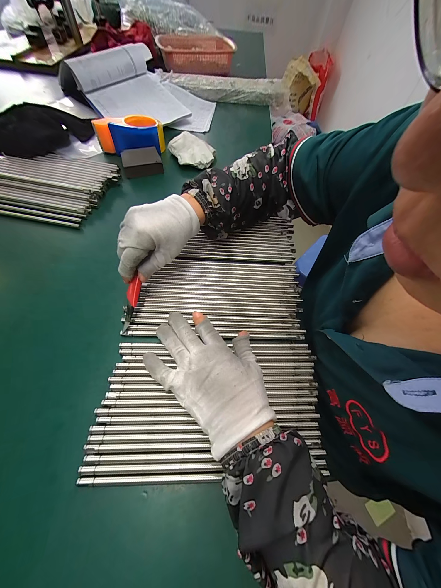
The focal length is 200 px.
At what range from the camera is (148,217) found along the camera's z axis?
0.234m

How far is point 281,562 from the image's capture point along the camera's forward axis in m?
0.144

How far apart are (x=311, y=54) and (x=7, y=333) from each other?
8.466 ft

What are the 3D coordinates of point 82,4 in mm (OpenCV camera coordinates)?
(-564, -1185, 822)

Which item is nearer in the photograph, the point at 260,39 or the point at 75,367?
the point at 75,367

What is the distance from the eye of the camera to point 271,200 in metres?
0.305

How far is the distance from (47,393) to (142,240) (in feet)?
0.685

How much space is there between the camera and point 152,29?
77.4 cm

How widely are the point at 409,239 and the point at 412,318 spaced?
12.3 cm

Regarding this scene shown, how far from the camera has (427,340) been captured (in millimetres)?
147

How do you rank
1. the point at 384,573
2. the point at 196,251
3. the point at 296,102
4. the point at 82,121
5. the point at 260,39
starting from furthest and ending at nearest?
the point at 296,102 > the point at 260,39 > the point at 82,121 > the point at 196,251 > the point at 384,573

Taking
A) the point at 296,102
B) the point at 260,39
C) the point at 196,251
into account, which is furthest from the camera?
the point at 296,102

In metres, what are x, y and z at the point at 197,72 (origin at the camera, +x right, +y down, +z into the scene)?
(-0.080, -0.783, 0.709)

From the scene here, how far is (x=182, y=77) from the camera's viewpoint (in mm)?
649

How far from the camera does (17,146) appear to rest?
422mm

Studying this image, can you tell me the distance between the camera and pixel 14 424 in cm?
21.6

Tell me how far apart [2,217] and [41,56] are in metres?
0.836

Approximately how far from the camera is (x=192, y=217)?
0.255 meters

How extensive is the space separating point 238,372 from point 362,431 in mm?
127

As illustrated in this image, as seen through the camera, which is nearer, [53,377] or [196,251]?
[53,377]

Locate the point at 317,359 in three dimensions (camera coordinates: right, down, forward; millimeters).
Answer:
(126, 85, 259)

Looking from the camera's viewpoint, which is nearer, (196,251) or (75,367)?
(75,367)

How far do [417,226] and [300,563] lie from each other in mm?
220
